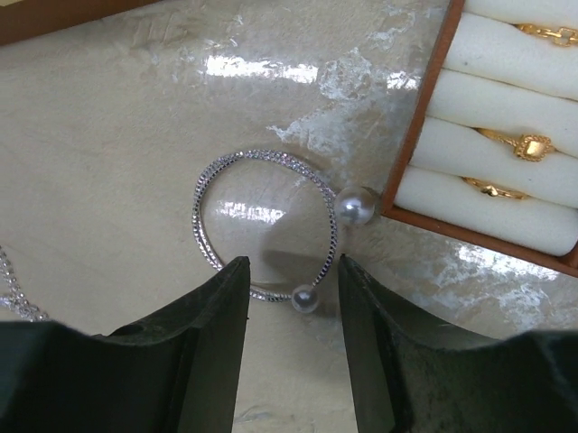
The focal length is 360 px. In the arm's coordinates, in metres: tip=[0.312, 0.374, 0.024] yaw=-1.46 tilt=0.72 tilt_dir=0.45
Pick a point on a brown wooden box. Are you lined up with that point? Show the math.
Brown wooden box: pixel (464, 234)
Where the gripper would land if lowered vertically: (298, 258)
Gap right in the image ≈ 0.063 m
Gap up in the image ≈ 0.020 m
Image right, in the arm's axes = (cos(yaw), sin(yaw)) = (cos(-1.46), sin(-1.46)) = (0.111, -0.994)
Image up, in the arm's axes = (-sin(yaw), cos(yaw)) = (0.994, 0.111)
Move = gap right × image right + gap up × image up = 0.063 × (0.111, -0.994) + 0.020 × (0.994, 0.111) = (0.027, -0.060) m
Target = tip + move = (0.312, 0.374) + (0.027, -0.060) = (0.339, 0.314) m
Distance to move = √(0.027² + (-0.060)²) = 0.066 m
Lined up (within 0.02 m)? 0.066 ≥ 0.02, so no
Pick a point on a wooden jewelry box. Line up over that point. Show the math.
Wooden jewelry box: pixel (564, 262)
Where the gripper would land if lowered vertically: (298, 258)
Gap right in the image ≈ 0.093 m
Gap up in the image ≈ 0.013 m
Image right, in the arm's axes = (cos(yaw), sin(yaw)) = (cos(-1.46), sin(-1.46)) = (0.111, -0.994)
Image up, in the arm's axes = (-sin(yaw), cos(yaw)) = (0.994, 0.111)
Move = gap right × image right + gap up × image up = 0.093 × (0.111, -0.994) + 0.013 × (0.994, 0.111) = (0.023, -0.091) m
Target = tip + move = (0.312, 0.374) + (0.023, -0.091) = (0.335, 0.283) m
Distance to move = √(0.023² + (-0.091)²) = 0.094 m
Lined up before the move (within 0.02 m)? 0.094 ≥ 0.02, so no
